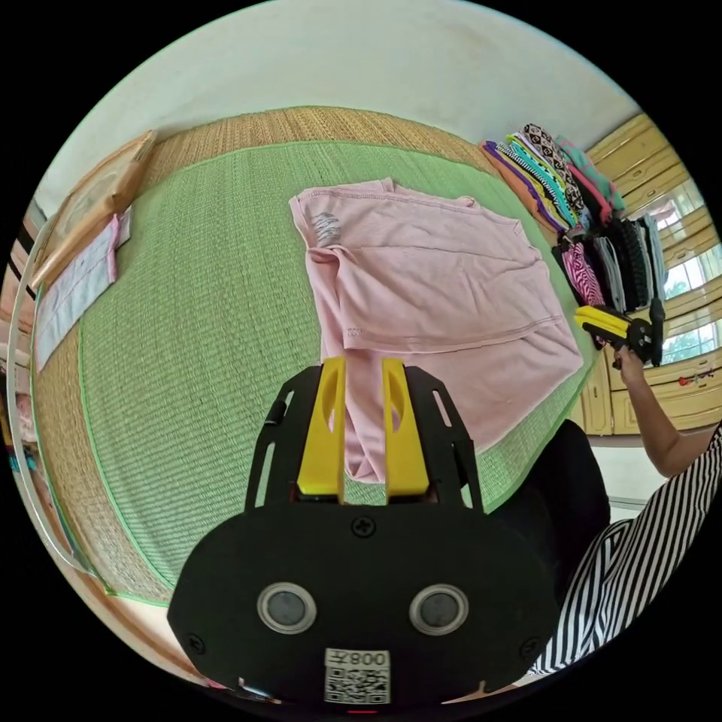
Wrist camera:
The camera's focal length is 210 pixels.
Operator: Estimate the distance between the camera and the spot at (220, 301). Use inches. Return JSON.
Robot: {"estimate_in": 7.8}
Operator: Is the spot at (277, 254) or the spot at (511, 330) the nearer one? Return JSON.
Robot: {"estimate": "spot at (277, 254)"}
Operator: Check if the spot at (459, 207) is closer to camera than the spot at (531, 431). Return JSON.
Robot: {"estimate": false}
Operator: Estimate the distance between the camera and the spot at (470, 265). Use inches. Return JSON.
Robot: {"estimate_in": 11.5}
